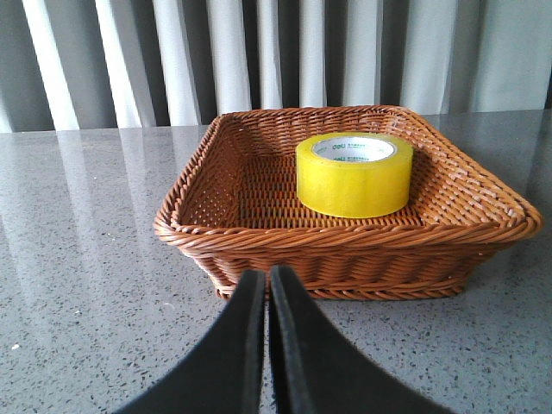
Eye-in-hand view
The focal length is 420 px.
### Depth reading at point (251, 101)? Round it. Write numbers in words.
Seventy-nine centimetres

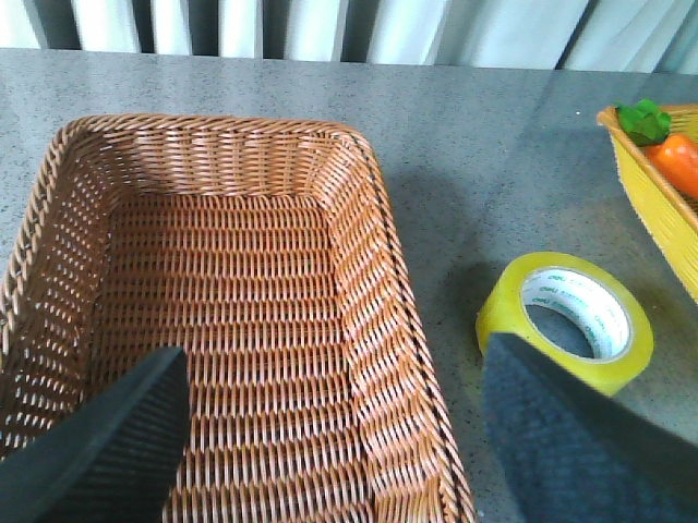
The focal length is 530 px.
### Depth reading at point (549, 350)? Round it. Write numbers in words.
Thirty-five centimetres

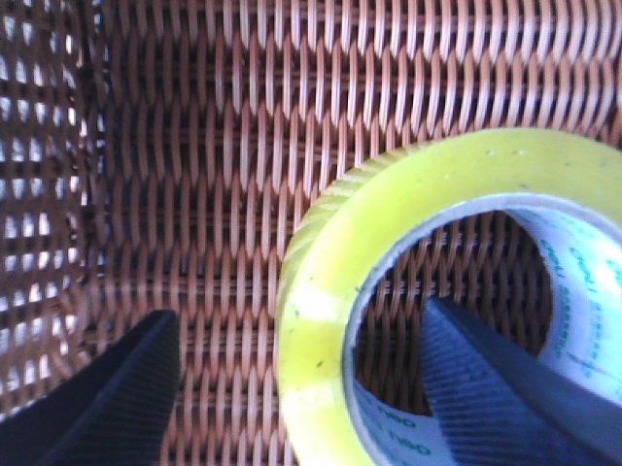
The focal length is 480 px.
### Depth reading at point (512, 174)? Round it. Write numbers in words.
Twelve centimetres

